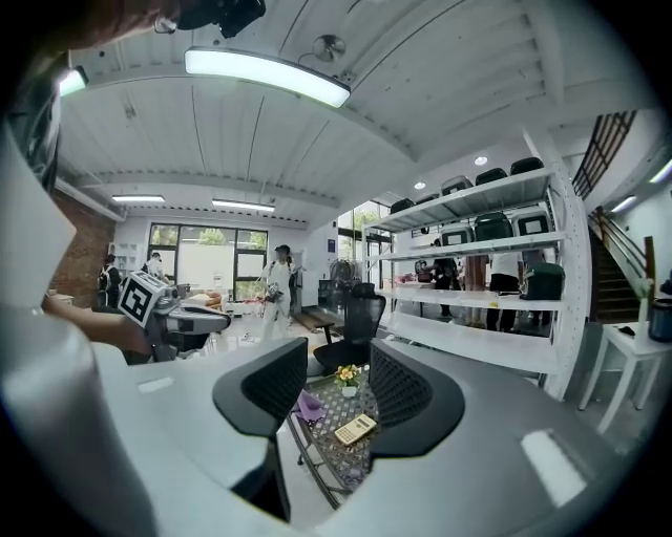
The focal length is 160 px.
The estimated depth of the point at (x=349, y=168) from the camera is 2.22 m.
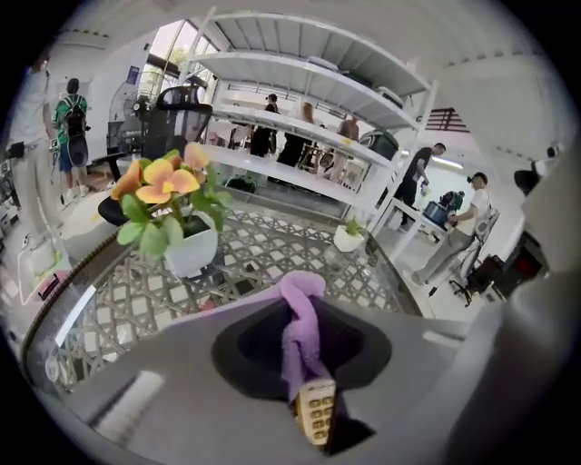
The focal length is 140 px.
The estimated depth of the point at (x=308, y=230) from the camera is 0.37 m.
